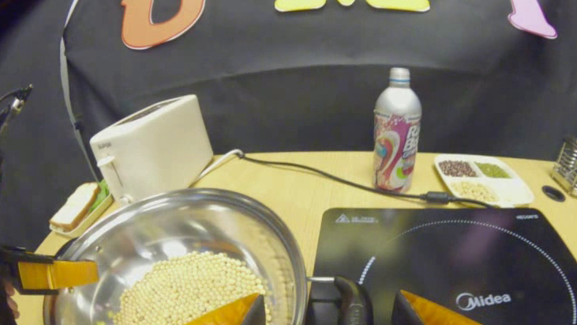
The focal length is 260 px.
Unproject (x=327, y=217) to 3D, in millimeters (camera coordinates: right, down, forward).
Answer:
(39, 63, 249)

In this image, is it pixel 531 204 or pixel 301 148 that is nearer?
pixel 531 204

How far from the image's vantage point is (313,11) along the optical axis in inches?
19.30

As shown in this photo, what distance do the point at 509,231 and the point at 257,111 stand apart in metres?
0.575

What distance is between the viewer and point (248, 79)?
58.4 centimetres

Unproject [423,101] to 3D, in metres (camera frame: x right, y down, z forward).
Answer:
(0.303, -0.173, 0.516)

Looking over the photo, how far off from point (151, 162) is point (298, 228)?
24.1 centimetres

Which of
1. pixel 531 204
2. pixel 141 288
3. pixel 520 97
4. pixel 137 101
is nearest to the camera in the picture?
pixel 141 288

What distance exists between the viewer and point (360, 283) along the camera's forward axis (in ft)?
0.542

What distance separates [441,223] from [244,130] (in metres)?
0.535

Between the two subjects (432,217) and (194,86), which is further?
(194,86)

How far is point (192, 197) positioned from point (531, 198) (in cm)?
48.2

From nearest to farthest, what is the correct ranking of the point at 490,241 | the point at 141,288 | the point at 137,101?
1. the point at 490,241
2. the point at 141,288
3. the point at 137,101

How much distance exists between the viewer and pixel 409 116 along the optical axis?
29.6cm

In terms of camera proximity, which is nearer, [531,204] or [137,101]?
[531,204]

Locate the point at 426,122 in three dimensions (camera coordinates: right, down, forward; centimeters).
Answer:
(32.1, -11.9, 53.5)

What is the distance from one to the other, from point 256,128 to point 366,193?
37.3cm

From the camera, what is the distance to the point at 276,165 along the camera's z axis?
47.6 cm

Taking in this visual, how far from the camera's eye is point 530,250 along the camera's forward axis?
14.3 centimetres

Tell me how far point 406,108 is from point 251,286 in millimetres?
292

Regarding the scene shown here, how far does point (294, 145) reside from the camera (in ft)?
2.097

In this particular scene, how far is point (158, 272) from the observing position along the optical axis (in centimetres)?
23.4

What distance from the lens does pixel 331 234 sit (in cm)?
22.5
